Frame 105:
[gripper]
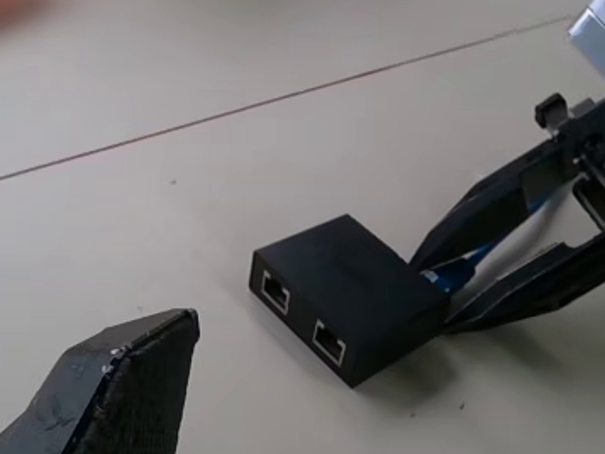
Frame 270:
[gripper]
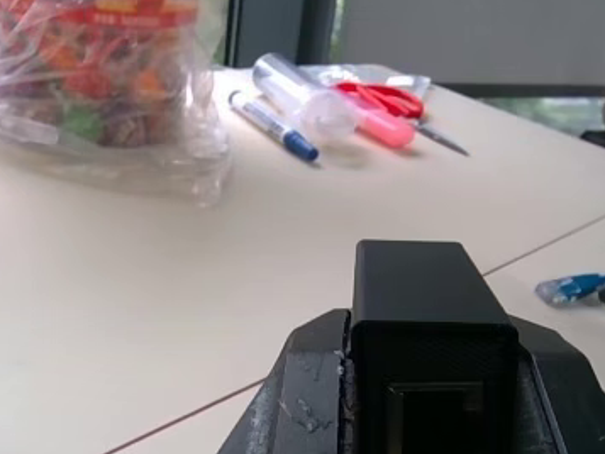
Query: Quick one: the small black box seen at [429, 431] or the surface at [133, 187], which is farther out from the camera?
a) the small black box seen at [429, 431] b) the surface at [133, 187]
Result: b)
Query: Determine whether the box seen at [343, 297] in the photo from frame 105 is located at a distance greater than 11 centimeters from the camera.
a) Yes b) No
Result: a)
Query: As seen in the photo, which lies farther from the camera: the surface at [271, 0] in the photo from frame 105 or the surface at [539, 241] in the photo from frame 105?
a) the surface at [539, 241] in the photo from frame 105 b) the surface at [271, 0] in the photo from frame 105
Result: b)
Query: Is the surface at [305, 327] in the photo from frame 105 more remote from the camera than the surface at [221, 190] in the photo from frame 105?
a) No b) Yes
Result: a)
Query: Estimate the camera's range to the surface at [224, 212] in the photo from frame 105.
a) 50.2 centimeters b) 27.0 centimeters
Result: b)
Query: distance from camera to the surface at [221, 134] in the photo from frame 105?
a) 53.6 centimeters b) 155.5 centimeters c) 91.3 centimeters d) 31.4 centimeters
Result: d)
